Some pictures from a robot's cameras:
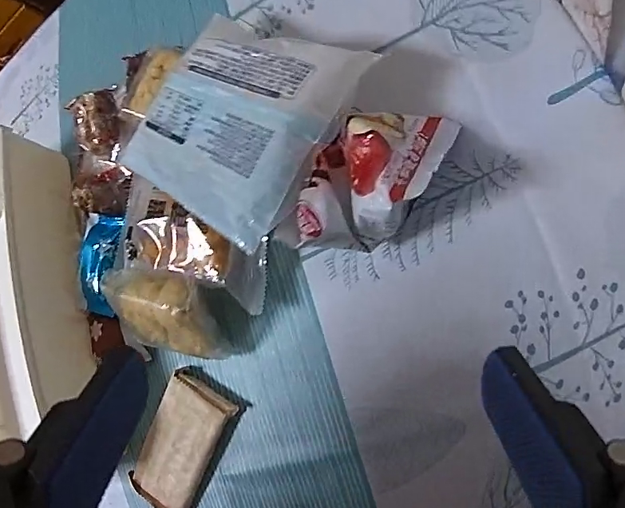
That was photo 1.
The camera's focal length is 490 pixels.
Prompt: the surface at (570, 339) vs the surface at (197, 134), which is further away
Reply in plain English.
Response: Of the surface at (570, 339) and the surface at (197, 134), the more remote from the camera is the surface at (197, 134).

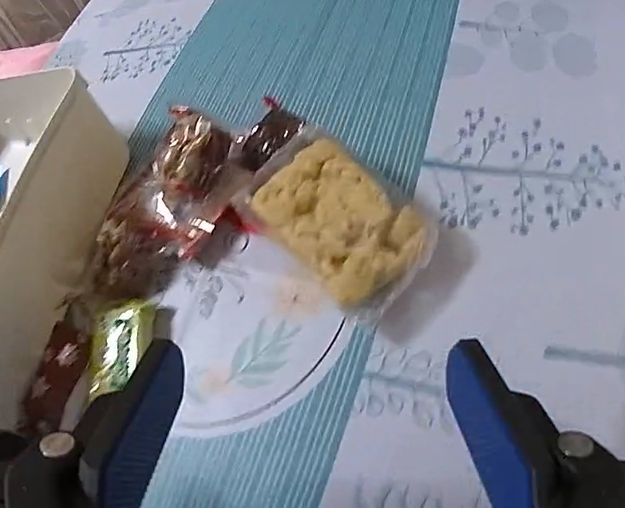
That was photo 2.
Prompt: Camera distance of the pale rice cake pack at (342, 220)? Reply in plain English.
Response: In camera coordinates, the pale rice cake pack at (342, 220) has a depth of 0.235 m.

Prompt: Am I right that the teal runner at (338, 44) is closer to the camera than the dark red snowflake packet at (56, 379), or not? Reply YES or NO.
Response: NO.

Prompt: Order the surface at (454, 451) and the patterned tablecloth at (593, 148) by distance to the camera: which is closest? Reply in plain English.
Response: For the surface at (454, 451) versus the patterned tablecloth at (593, 148), closer to the camera is the surface at (454, 451).

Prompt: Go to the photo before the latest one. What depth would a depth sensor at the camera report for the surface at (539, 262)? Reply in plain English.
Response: The surface at (539, 262) is at a depth of 0.245 m.

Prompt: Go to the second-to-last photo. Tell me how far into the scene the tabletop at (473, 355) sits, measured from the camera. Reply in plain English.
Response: Along the camera's viewing axis, the tabletop at (473, 355) is 0.257 m out.

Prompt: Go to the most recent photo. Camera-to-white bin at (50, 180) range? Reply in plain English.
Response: The distance between the lens and the white bin at (50, 180) is 0.265 m.

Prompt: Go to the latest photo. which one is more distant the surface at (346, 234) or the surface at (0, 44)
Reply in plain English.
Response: Of the pair the surface at (346, 234) and the surface at (0, 44), the one farther out is the surface at (0, 44).

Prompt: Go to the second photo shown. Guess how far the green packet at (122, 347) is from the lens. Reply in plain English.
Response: Seen from the camera, the green packet at (122, 347) lies at a depth of 0.258 m.

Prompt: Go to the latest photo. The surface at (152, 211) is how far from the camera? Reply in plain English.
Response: From the lens, the surface at (152, 211) is about 0.286 m away.

